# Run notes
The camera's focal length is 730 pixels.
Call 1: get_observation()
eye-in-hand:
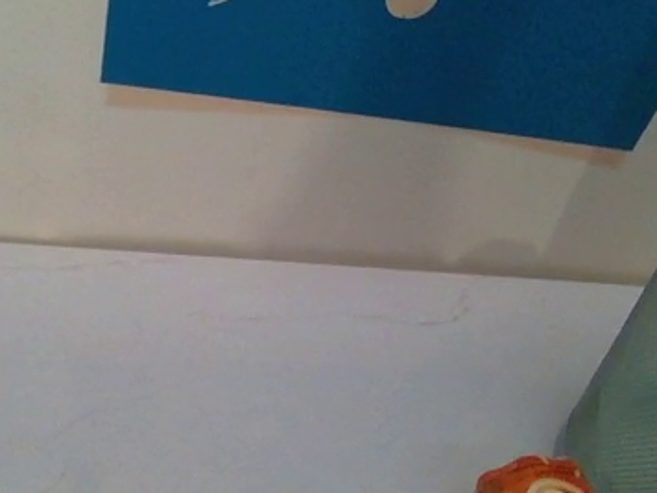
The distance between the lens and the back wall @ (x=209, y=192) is 528mm.
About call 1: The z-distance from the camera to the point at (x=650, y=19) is 541mm.
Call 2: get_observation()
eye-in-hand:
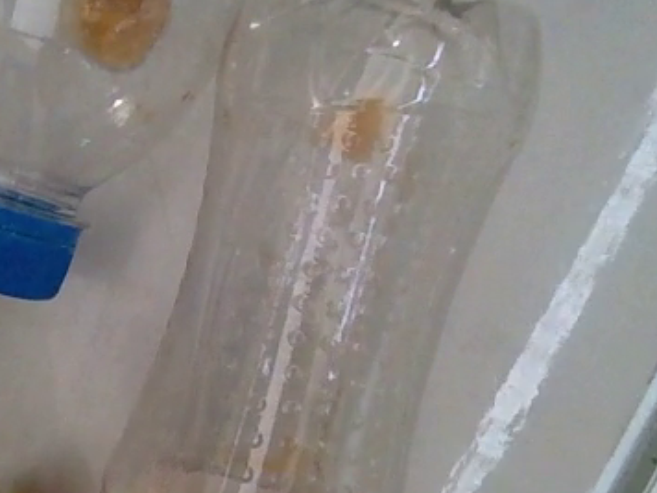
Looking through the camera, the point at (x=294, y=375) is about 129mm away.
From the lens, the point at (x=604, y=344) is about 185mm away.
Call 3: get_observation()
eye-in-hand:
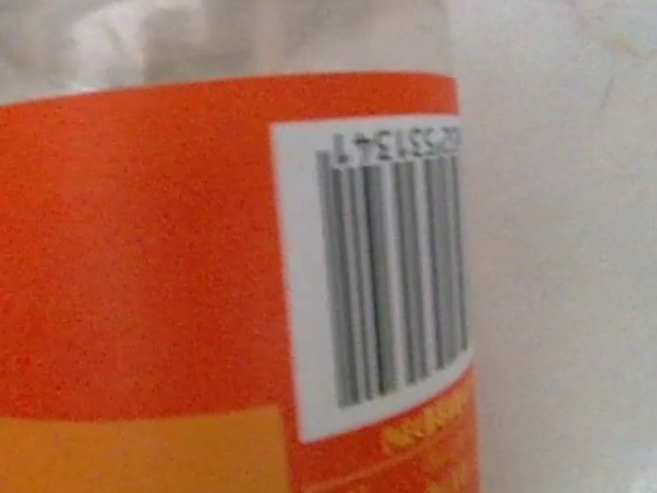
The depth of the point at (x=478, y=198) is 118mm.
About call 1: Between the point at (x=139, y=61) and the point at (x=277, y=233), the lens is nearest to the point at (x=139, y=61).
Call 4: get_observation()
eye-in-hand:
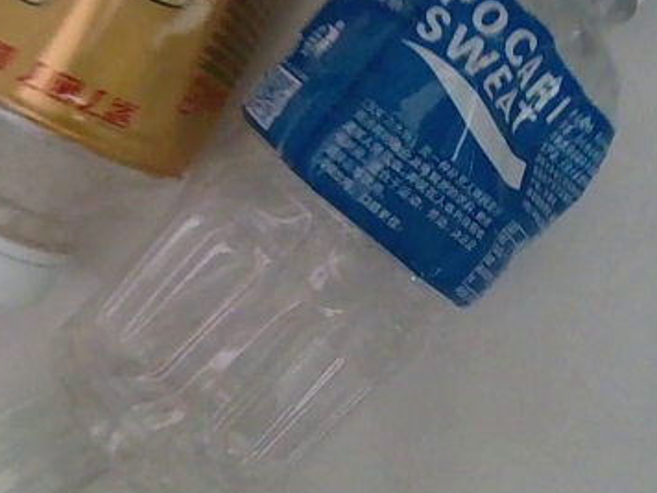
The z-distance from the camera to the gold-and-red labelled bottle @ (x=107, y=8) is 138mm.
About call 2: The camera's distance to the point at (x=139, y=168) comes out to 175mm.
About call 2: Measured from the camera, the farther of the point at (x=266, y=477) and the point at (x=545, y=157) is the point at (x=545, y=157).
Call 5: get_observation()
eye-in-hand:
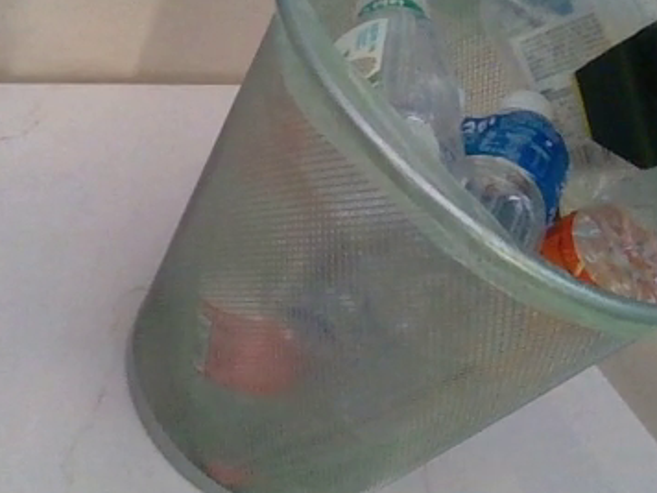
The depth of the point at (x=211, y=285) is 376mm.
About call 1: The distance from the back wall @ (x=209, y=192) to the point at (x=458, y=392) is 225mm.
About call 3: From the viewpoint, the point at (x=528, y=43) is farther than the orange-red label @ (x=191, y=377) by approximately 65mm.
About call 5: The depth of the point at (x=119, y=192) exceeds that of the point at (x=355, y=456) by 192mm.
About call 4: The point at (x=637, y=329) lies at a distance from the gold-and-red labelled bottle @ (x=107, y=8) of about 142mm.
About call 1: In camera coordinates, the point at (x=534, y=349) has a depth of 572mm.
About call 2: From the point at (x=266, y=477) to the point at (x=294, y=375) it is 19mm.
